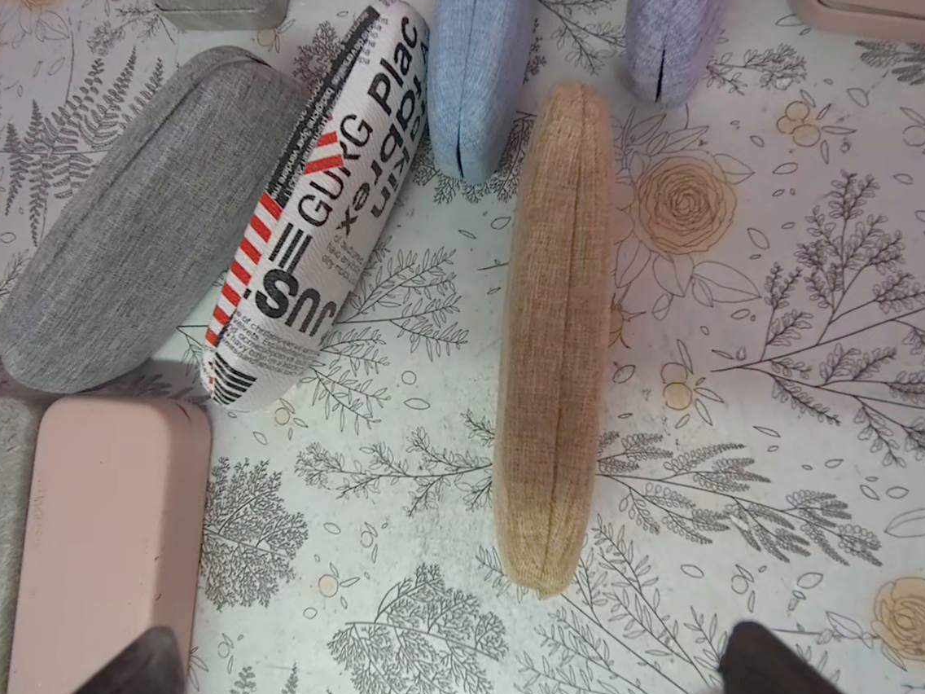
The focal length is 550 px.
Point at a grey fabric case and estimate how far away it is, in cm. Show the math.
Pixel: (141, 241)
Opposite edges: (30, 385), (274, 70)
Size in pixels = √((274 - 30)² + (385 - 70)²) = 398 px
Actual size ≈ 15.7 cm
Depth = focal length × actual size / size in pixels = 550 × 15.7 / 398 = 21.7 cm
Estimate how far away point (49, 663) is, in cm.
22.0
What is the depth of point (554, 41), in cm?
24.8
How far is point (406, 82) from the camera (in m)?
0.21
